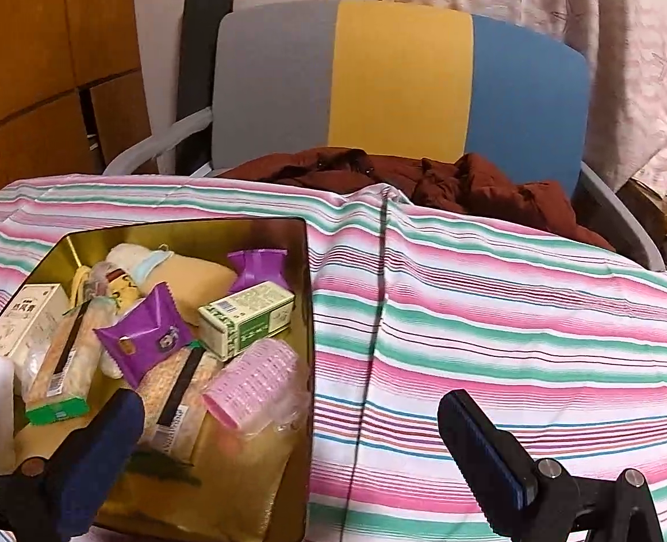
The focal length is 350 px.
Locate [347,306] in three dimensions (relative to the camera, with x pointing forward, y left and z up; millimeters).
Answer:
(311, -12, -31)

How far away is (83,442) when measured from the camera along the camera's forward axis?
0.208 ft

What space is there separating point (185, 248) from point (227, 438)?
20.6 centimetres

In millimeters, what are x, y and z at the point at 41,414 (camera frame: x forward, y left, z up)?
(154, 183, -91)

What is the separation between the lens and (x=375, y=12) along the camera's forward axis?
30.76 inches

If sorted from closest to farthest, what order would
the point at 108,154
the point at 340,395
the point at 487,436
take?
the point at 487,436, the point at 340,395, the point at 108,154

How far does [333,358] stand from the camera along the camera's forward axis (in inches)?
10.46

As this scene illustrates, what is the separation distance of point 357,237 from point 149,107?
141.5 centimetres

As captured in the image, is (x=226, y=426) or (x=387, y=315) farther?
(x=387, y=315)

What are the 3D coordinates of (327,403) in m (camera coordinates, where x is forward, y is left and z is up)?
(0.234, 0.003, -0.091)

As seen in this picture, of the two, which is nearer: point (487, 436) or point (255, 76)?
point (487, 436)

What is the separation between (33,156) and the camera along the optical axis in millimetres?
757

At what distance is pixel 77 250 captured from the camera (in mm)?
314

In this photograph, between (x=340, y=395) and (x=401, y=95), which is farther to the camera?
(x=401, y=95)

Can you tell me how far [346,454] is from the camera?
204 millimetres

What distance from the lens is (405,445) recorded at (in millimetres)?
212

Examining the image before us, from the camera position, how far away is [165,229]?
12.78 inches

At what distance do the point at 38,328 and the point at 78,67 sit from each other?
46.13 inches

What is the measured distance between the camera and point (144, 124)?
1.30 metres

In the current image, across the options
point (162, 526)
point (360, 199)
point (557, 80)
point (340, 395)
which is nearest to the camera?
point (162, 526)

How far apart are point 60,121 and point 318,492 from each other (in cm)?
126.8

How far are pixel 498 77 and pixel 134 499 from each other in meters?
1.07

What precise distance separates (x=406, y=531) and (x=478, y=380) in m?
0.14
